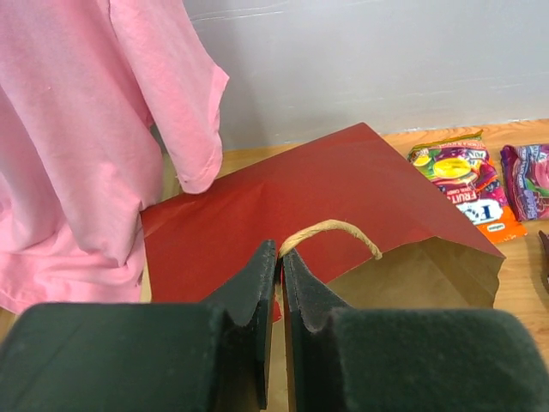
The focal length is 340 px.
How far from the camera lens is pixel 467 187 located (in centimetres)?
48.2

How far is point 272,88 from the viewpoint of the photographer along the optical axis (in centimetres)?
46.9

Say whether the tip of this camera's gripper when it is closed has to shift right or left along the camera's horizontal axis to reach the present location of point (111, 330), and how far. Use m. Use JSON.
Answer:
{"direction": "left", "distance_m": 0.016}

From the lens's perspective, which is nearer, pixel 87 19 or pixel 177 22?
pixel 87 19

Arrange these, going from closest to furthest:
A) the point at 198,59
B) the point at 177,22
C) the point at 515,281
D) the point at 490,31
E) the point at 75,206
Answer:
the point at 177,22 → the point at 198,59 → the point at 75,206 → the point at 490,31 → the point at 515,281

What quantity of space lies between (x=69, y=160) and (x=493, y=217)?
53.5 cm

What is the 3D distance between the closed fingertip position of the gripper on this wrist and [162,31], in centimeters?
19.2

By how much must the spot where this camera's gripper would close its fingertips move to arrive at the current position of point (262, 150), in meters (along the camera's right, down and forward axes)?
(-0.028, -0.118, 0.425)

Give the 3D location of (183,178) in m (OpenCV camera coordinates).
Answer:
(-0.098, -0.030, 0.340)

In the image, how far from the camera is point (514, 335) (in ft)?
0.11

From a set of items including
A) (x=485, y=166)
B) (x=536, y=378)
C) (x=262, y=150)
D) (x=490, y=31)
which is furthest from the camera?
(x=262, y=150)

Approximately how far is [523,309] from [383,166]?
10.80 inches

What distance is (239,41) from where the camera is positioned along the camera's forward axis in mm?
399

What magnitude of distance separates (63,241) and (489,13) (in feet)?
2.03

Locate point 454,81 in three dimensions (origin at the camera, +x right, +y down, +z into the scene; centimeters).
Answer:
(25.1, -18.3, 47.7)

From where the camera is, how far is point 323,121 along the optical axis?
534 millimetres

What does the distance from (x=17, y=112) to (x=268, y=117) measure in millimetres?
323

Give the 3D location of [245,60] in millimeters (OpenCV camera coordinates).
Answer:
(-43, -188, 424)

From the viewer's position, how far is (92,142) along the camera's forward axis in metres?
0.32

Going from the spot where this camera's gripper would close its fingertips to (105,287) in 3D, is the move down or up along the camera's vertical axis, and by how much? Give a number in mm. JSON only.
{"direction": "down", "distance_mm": 92}

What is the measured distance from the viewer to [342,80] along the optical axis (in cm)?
46.3

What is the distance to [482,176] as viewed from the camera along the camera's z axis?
0.48m

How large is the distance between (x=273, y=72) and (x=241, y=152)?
6.59 inches

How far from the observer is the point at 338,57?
429 mm

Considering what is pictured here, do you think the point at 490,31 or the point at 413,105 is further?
the point at 413,105

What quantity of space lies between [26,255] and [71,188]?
8.17 inches

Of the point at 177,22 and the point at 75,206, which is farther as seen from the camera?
the point at 75,206
